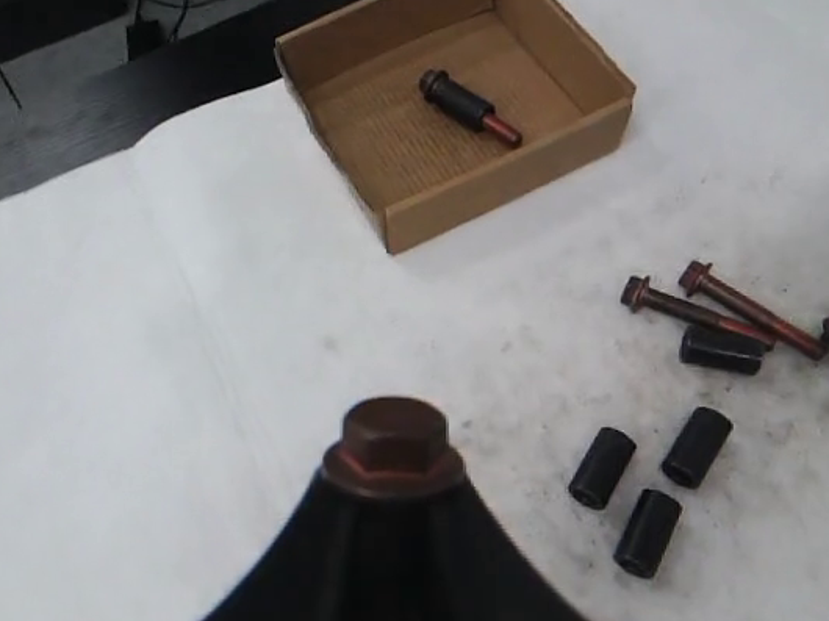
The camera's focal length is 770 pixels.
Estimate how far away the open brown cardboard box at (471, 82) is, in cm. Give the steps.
Physical size ≈ 16.5 cm
Edges: (326, 151), (584, 29)
Size in pixels = √((584 - 326)² + (151 - 29)²) = 285 px
Depth = focal length · physical size / size in pixels = 770 · 16.5 / 285 = 44.6 cm
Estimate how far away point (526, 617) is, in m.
0.075
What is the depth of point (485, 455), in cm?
36.6
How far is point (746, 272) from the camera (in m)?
0.402
